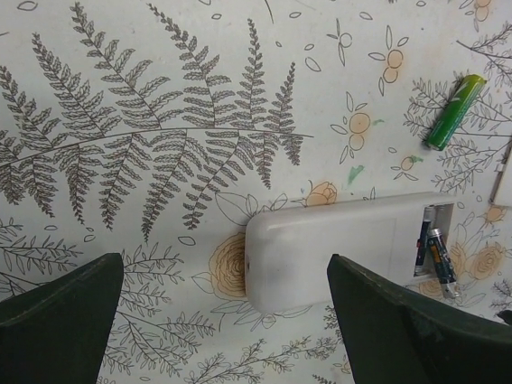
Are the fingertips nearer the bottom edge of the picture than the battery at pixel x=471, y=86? yes
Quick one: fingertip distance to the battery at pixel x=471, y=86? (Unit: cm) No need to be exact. 17 cm
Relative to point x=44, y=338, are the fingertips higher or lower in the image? higher
